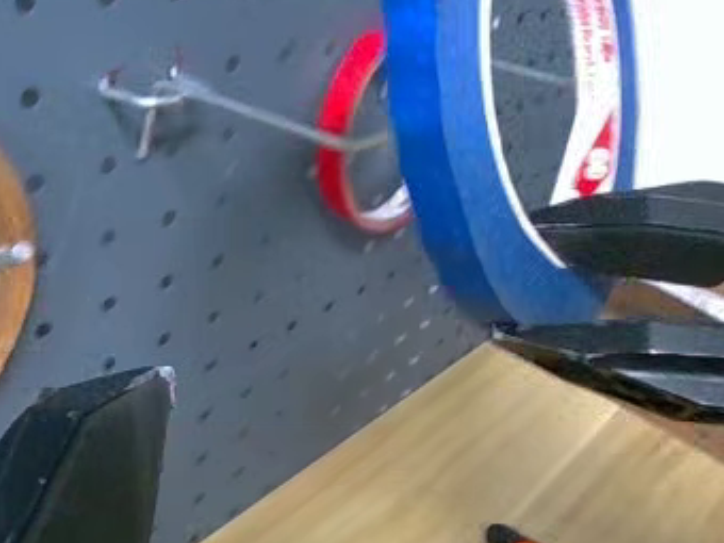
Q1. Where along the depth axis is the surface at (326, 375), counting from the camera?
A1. 40.9 cm

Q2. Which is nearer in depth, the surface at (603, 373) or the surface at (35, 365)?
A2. the surface at (603, 373)

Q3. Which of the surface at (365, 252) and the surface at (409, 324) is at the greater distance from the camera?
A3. the surface at (409, 324)

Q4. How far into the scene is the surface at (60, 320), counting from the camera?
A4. 26.0 cm

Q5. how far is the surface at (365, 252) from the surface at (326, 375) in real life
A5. 6.6 cm

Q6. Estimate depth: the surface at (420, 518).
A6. 41.1 cm

